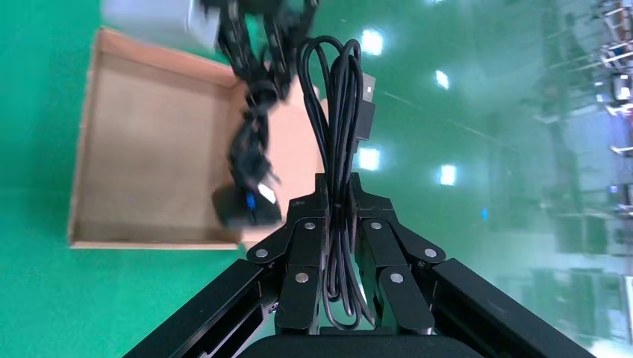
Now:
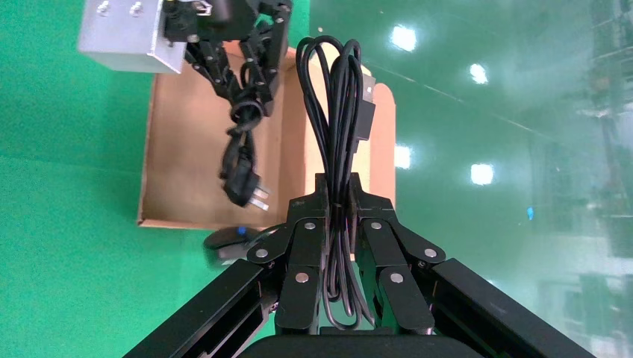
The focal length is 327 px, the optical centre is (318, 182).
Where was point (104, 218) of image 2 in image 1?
[30, 241]
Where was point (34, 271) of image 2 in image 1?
out of view
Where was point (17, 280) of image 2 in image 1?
out of view
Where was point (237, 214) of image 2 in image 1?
[178, 230]
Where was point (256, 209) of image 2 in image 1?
[200, 224]
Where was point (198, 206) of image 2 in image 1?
[135, 225]
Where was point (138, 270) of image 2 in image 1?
[69, 291]
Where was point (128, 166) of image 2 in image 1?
[58, 187]
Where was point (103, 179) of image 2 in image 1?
[30, 200]
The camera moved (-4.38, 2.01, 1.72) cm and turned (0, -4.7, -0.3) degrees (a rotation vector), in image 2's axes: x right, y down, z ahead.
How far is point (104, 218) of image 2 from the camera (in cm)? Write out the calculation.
Same point in image 1: (30, 241)
Lens distortion: small
Without the rotation = (30, 241) rotated by (0, 4.7, 0.3) degrees = (74, 236)
Disparity in x = 74 - 104 = -30 px
Pixels from centre = 74 - 318 = -244 px
Depth = (focal length * move right - pixels from centre * move ahead) / disparity = (327 * (-4.38) - (-244) * 1.72) / (-30) = (-1432.26 - (-419.68)) / (-30) = -1012.58 / (-30) = 33.8 cm
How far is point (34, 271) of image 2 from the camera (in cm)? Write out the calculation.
Same point in image 1: out of view, so can't triangulate
Depth by eye ~ 29.5 cm
